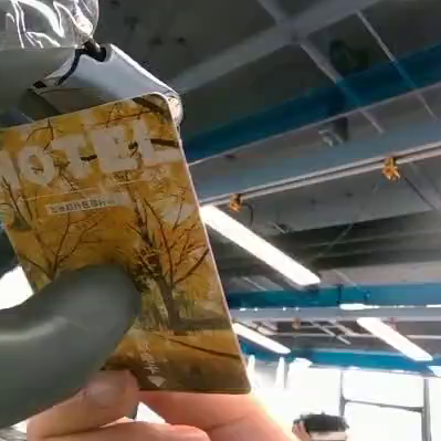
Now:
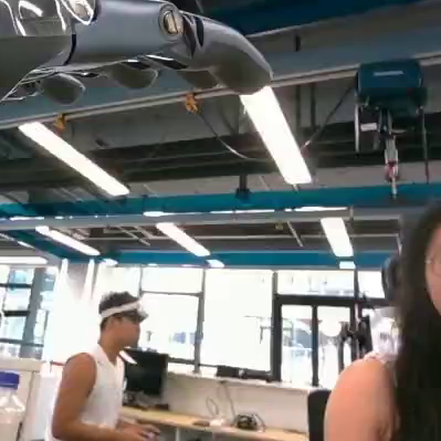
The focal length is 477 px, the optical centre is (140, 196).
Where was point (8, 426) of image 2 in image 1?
out of view
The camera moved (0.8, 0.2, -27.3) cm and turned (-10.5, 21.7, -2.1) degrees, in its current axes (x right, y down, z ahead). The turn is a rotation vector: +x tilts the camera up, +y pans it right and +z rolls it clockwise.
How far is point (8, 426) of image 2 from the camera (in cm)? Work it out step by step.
In image 1: out of view, so can't triangulate
Depth ≈ 54.8 cm
